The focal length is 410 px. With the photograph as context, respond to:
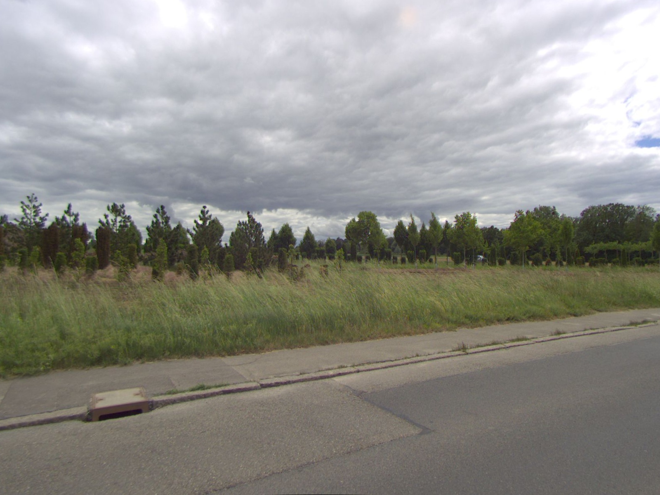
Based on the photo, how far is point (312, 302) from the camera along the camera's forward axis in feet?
26.3

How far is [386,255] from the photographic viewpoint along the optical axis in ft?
165

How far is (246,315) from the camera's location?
7110 mm

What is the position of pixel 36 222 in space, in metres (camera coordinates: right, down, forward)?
(-19.97, -1.66, 27.25)

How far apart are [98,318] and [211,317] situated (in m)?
1.81

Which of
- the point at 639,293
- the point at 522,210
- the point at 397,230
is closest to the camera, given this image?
the point at 639,293

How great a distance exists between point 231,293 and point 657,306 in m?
12.6

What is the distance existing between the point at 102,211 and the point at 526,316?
87.9 ft

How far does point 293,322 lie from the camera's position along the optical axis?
7265 millimetres

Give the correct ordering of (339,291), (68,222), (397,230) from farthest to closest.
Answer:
1. (397,230)
2. (68,222)
3. (339,291)

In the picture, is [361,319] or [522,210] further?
[522,210]

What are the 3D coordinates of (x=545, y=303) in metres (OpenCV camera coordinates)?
(5.60, 1.40, 10.67)

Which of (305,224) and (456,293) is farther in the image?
(305,224)

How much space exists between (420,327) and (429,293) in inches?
59.6

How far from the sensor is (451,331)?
7807mm

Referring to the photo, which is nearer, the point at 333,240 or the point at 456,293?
the point at 456,293

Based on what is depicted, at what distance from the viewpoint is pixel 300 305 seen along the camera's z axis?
25.1 ft

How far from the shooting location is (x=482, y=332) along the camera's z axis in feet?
26.0

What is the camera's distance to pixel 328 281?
9953 millimetres

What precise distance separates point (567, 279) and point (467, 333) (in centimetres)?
973

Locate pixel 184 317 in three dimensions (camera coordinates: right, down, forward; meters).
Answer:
(-2.38, 1.10, 6.57)

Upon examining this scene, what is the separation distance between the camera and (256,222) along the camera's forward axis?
27029 millimetres

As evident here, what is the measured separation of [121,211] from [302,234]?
30.1 meters
